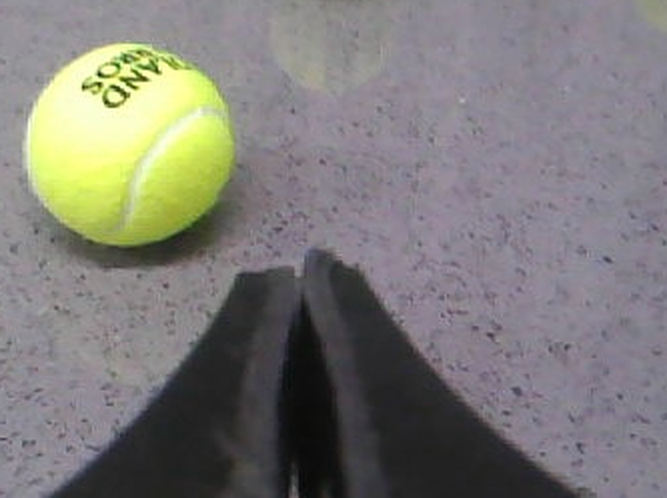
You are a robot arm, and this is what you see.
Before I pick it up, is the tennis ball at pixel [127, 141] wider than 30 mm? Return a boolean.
True
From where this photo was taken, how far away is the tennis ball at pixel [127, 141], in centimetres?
Estimated at 30.1 cm.
